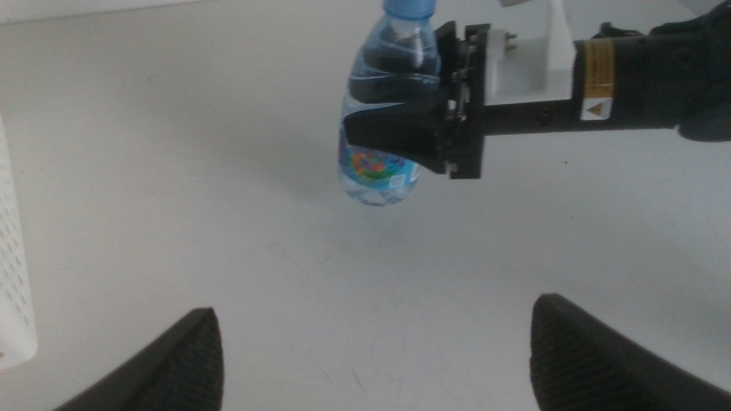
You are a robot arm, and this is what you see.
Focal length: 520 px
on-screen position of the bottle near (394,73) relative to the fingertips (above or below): Above.
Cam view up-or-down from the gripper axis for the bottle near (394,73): Up.
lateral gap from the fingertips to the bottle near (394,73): Right: 1.3 centimeters.
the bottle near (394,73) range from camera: 28.9 centimeters.
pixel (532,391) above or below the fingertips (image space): Below.
